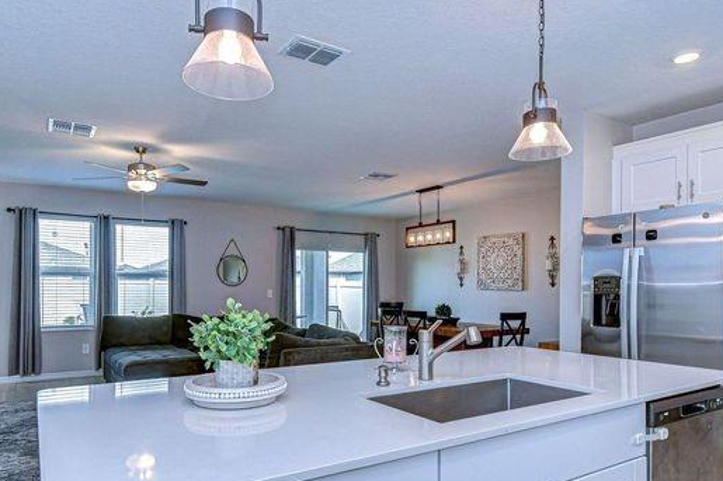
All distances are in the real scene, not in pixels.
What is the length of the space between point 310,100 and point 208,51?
2328 millimetres

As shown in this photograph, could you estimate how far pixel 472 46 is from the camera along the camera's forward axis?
2.88 meters

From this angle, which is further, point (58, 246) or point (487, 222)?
point (487, 222)

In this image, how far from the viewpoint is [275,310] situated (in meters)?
8.39

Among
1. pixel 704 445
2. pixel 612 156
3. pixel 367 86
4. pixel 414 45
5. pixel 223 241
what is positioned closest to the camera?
pixel 704 445

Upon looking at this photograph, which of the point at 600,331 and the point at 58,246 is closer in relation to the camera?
the point at 600,331

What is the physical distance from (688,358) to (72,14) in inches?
156

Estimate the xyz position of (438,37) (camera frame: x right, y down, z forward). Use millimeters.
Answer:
(394, -1059, 2771)

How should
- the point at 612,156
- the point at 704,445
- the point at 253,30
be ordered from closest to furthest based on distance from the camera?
the point at 253,30 < the point at 704,445 < the point at 612,156

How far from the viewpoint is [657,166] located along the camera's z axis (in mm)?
3820

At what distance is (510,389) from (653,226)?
6.29 ft

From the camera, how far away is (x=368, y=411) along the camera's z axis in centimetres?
157

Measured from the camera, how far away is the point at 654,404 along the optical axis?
74.1 inches

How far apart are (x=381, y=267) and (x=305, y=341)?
5.66 metres

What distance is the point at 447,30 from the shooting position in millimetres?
2694

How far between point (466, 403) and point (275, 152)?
138 inches

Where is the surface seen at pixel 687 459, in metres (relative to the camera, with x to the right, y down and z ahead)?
(1.24, 0.84, 1.99)

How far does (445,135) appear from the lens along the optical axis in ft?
14.9

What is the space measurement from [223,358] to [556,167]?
4869mm

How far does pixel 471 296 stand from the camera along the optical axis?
8566mm

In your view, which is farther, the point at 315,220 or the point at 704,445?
the point at 315,220

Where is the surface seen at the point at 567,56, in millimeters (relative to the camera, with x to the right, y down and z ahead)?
(1151, -1028, 3019)

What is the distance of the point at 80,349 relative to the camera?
665cm
